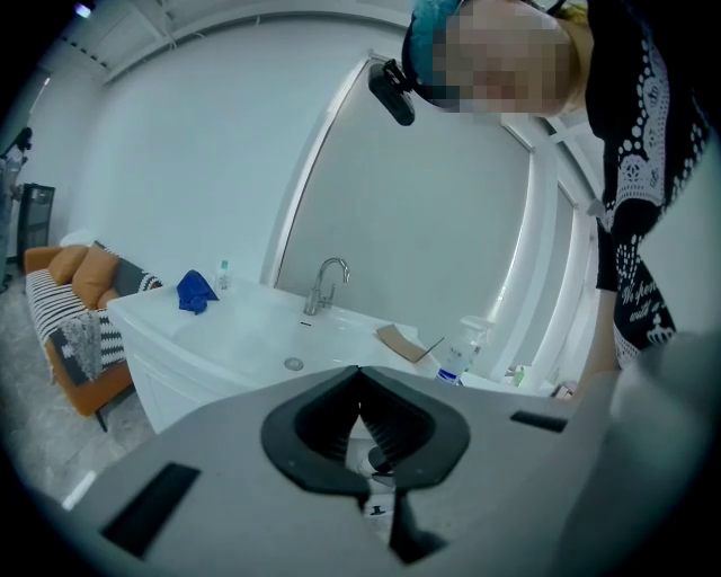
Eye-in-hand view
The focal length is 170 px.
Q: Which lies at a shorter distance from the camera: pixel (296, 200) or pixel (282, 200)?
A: pixel (282, 200)
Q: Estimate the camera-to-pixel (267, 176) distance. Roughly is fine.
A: around 62 centimetres
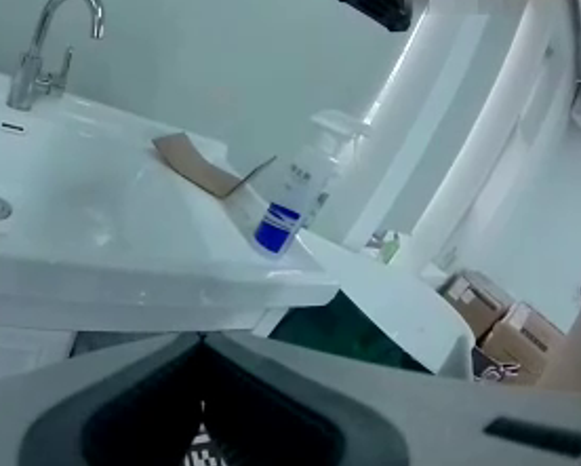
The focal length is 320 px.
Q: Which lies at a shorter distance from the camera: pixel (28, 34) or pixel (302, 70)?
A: pixel (28, 34)
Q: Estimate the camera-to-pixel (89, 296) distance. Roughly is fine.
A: around 27 centimetres
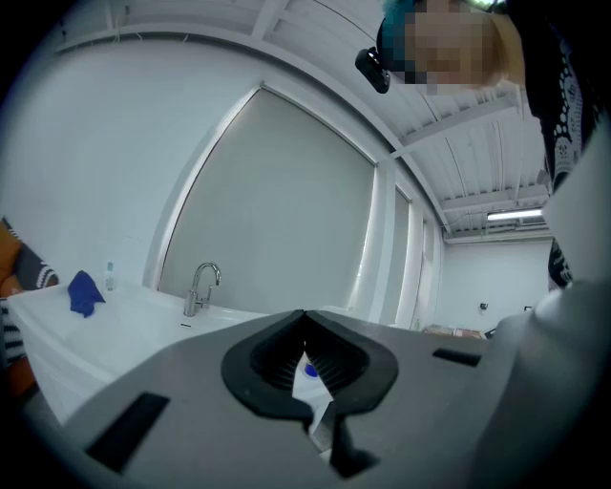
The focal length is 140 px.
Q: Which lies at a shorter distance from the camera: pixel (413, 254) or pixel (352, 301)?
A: pixel (352, 301)
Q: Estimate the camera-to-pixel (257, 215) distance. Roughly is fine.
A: around 89 centimetres
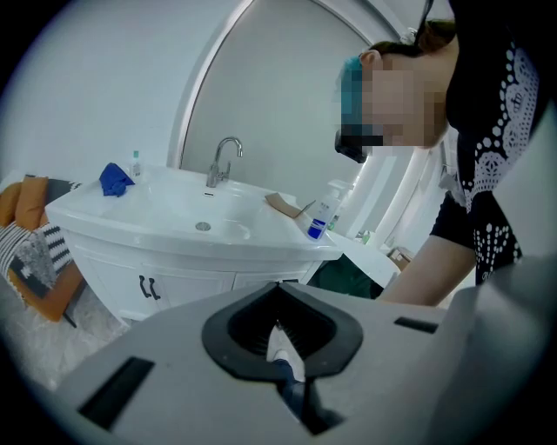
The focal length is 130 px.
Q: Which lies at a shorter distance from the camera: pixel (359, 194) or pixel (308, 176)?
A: pixel (308, 176)
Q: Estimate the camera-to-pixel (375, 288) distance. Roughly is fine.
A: around 63 centimetres
